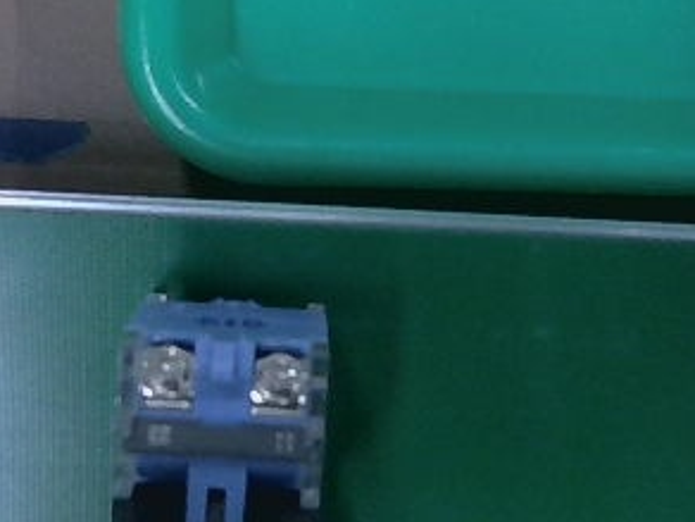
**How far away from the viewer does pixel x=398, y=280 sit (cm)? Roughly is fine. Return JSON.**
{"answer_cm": 19}

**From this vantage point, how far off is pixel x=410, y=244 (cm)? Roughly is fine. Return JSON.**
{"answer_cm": 19}

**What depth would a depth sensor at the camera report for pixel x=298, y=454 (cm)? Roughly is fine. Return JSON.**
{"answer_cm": 17}

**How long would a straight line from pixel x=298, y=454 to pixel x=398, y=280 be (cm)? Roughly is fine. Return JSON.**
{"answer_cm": 4}

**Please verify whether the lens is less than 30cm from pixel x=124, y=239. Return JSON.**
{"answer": true}

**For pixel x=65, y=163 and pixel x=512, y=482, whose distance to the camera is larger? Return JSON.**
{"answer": "pixel x=65, y=163"}

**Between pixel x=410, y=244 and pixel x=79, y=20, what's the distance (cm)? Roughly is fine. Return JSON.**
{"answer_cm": 11}

